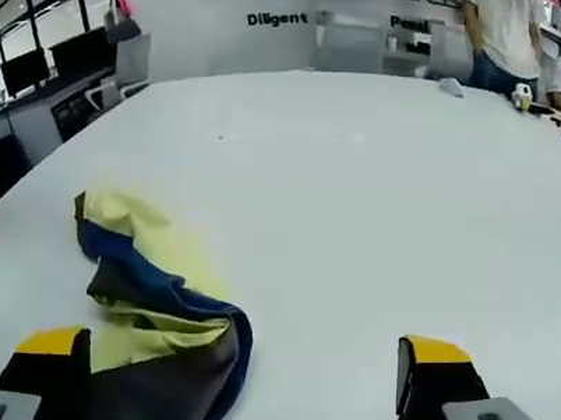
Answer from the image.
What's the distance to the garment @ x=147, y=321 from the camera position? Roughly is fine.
Around 8 inches.
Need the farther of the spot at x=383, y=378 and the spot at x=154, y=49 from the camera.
The spot at x=154, y=49.
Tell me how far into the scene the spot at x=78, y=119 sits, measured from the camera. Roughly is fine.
Around 72 inches.
